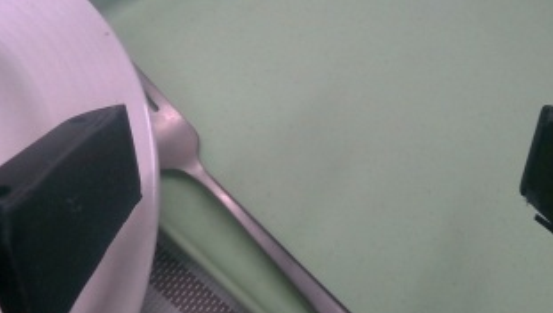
1. Give the depth of the spot at pixel (208,41) relative to the camera. Report lengths in cm.
Approx. 17.1 centimeters.
2. Give the depth of the metal fork @ (223,200) relative to the camera. Report lengths in cm.
Approx. 14.6 centimeters.
3. Give the depth of the spot at pixel (466,201) relative to the camera. Report lengths in cm.
Approx. 16.0 centimeters.
